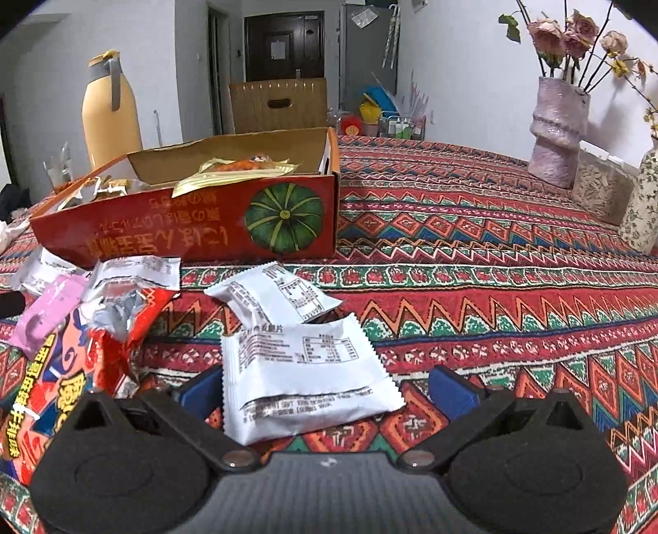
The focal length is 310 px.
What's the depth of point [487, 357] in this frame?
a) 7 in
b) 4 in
a
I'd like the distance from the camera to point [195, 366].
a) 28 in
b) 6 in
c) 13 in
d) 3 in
b
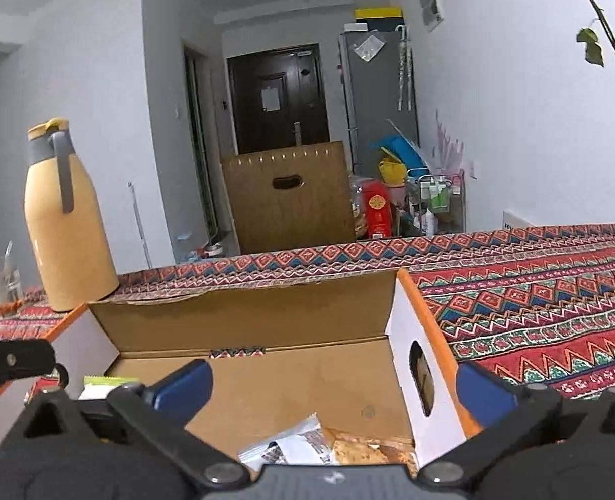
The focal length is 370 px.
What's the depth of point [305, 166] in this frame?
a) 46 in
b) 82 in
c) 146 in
a
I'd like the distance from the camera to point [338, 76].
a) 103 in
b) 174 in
b
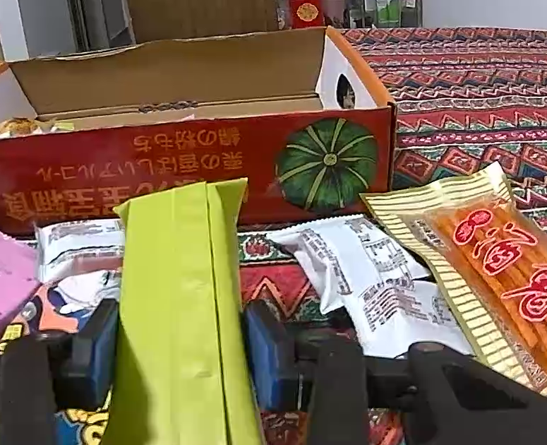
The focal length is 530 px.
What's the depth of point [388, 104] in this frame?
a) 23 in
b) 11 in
b
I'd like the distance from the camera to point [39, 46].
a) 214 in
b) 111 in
b
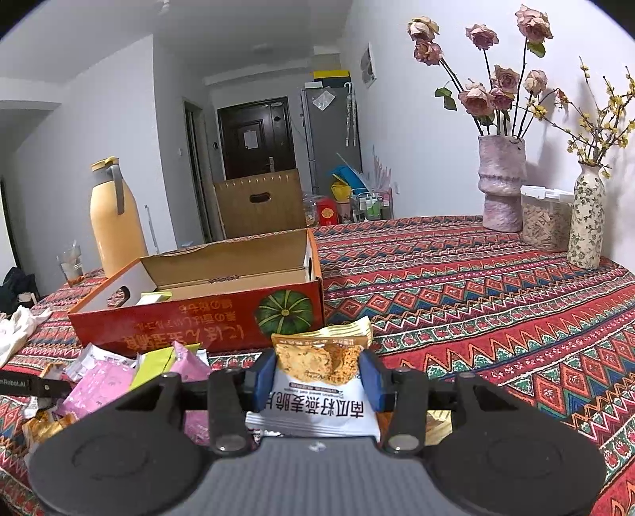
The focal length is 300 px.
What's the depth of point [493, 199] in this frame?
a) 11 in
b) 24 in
b
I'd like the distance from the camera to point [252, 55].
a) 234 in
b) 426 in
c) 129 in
c
